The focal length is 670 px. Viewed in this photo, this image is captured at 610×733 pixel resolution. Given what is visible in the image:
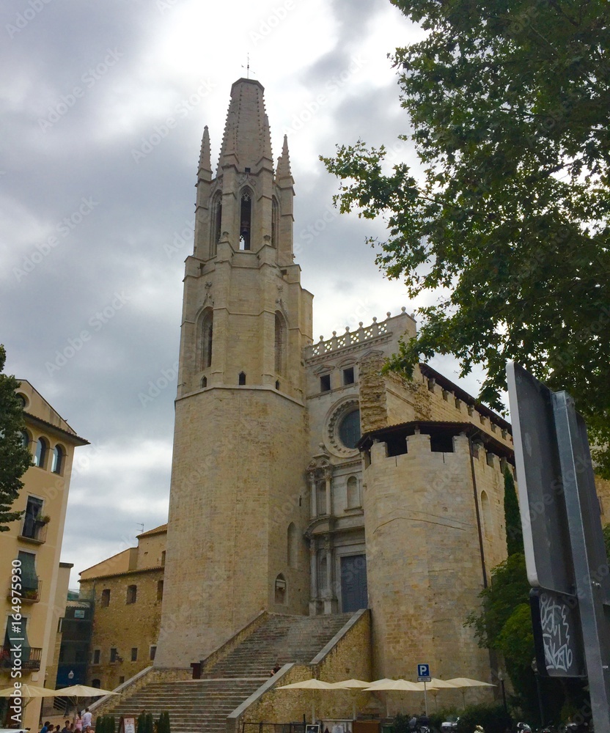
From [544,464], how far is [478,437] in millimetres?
25323

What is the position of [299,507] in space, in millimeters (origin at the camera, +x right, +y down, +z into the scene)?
(-273, 7015, 33281)

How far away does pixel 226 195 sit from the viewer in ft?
126

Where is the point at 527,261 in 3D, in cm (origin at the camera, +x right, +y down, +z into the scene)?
(387, -183, 1163)

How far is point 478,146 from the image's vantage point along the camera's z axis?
1298cm

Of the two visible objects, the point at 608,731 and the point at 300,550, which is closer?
the point at 608,731

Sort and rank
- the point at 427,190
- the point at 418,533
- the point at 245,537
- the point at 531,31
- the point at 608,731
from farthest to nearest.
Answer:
the point at 245,537, the point at 418,533, the point at 427,190, the point at 531,31, the point at 608,731

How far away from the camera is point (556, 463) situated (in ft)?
9.04

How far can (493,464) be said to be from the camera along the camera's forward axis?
28.1 metres

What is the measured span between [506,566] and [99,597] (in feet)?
92.4

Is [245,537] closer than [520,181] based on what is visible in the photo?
No

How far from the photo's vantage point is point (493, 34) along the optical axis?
11.3 meters

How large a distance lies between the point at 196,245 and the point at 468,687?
1059 inches

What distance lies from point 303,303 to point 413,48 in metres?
25.4

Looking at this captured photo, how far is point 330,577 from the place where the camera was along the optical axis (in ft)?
103

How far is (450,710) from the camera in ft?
67.8

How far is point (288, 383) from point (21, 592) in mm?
16513

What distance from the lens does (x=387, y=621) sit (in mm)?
24219

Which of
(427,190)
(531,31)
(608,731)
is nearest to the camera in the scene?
(608,731)

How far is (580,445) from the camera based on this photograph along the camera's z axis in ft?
9.16

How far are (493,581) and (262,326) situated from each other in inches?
685

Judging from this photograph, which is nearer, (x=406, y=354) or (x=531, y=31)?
(x=531, y=31)

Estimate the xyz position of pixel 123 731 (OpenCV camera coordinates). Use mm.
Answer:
(-4840, 9748, 17859)
